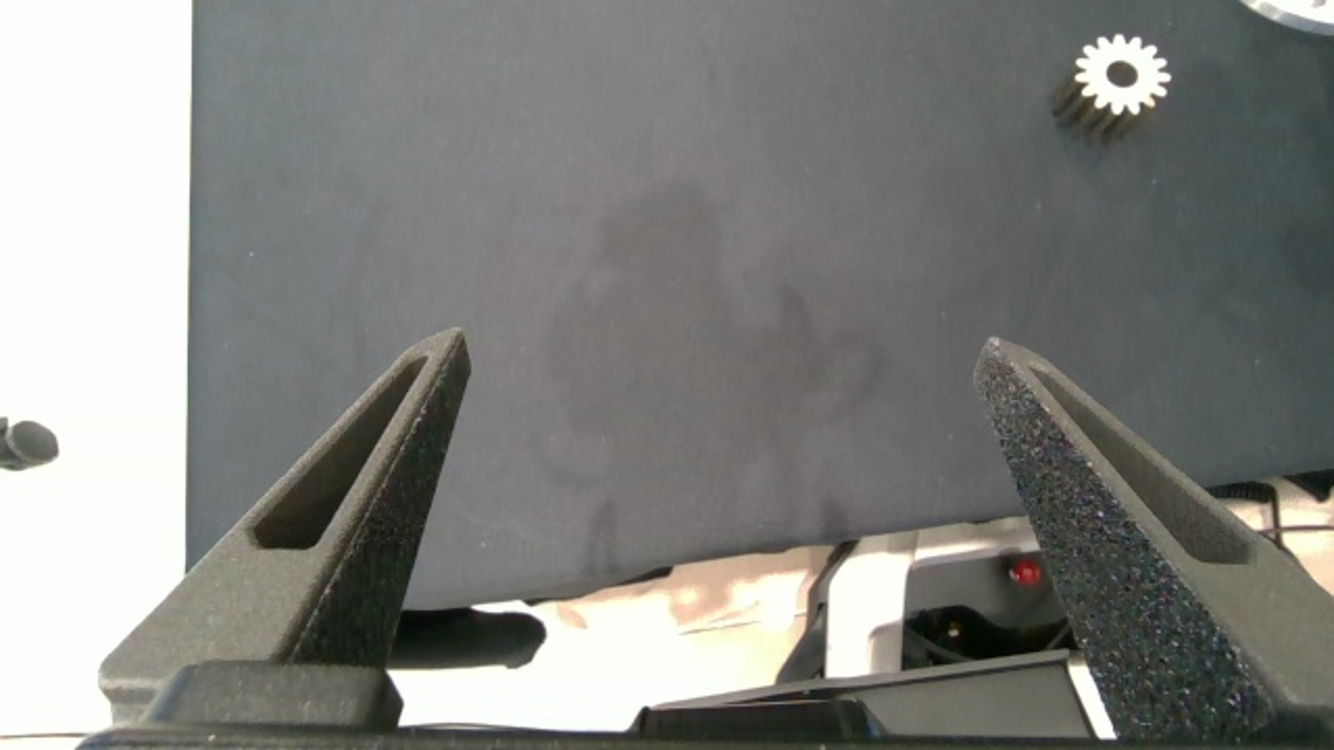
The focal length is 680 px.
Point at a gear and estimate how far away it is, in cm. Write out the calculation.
Position in the image: (1114, 90)
Edges: (1076, 66), (1149, 109)
Span in pixels = sqrt((1149 - 1076)**2 + (109 - 66)**2) = 85 px
True span ~ 3.9 cm
Distance from the camera = focal length * true span / span in pixels = 680 * 3.9 / 85 = 31.2 cm
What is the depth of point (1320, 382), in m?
0.31
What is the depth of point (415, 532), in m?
0.10
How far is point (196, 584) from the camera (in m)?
0.07
